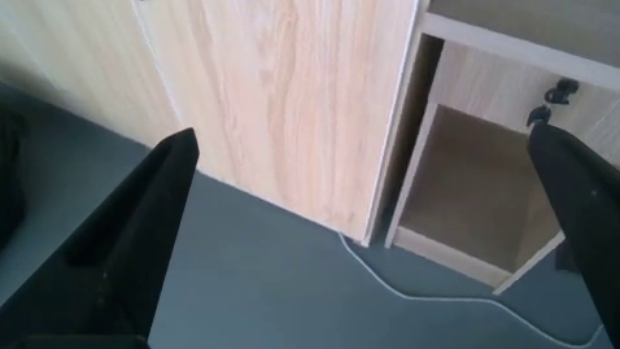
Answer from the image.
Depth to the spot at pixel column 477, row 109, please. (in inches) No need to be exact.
~22in.
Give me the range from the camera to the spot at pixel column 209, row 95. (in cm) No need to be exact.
~78cm.
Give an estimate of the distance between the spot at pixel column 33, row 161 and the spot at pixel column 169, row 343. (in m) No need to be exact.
~0.66m.
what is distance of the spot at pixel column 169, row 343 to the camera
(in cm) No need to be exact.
~95cm.
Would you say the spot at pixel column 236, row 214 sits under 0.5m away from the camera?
No.
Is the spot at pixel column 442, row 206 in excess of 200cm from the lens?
No.
